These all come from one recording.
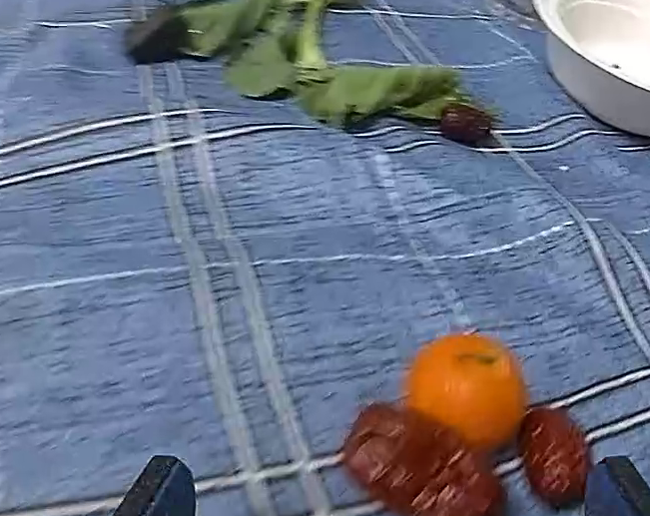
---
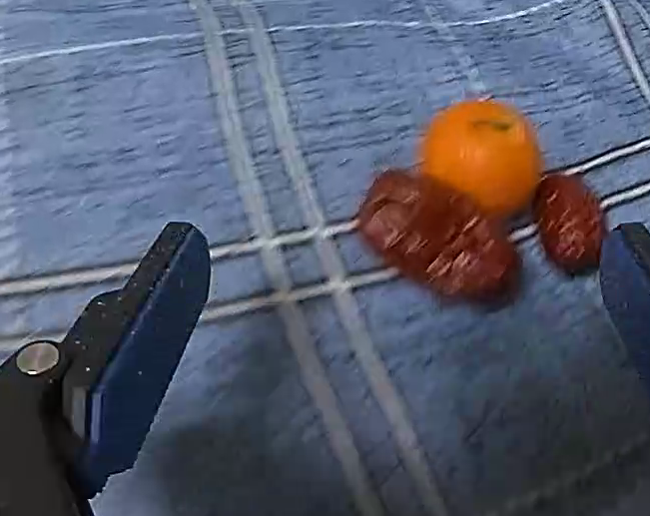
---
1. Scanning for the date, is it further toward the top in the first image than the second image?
No
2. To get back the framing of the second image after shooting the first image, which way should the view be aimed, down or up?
Down
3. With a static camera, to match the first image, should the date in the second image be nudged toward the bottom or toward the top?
Toward the bottom
